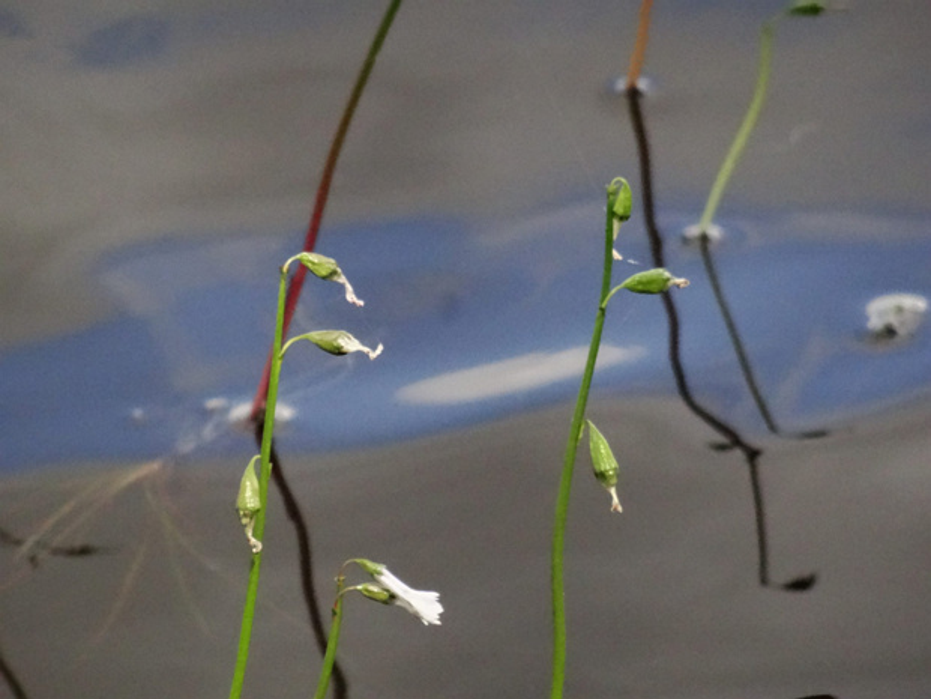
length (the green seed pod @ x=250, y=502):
15 millimeters
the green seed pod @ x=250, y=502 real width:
4 millimeters
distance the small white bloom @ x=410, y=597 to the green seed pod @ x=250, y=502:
31 millimeters
